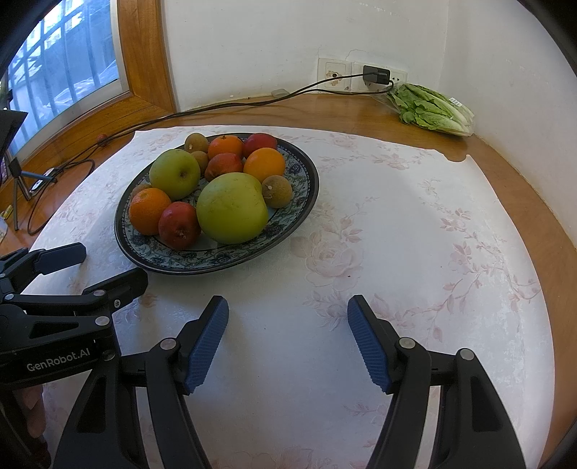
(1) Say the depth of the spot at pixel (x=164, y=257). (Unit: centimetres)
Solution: That's 13.2 centimetres.
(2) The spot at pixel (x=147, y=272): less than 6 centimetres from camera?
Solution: No.
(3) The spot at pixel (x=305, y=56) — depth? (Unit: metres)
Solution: About 0.372 metres from the camera.
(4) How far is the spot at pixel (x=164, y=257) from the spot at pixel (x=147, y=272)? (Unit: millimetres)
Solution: Estimated: 22 millimetres.
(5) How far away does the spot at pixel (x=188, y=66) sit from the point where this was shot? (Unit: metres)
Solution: The depth is 0.323 metres.
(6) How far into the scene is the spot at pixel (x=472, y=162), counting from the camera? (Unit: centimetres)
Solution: Its depth is about 23.3 centimetres.
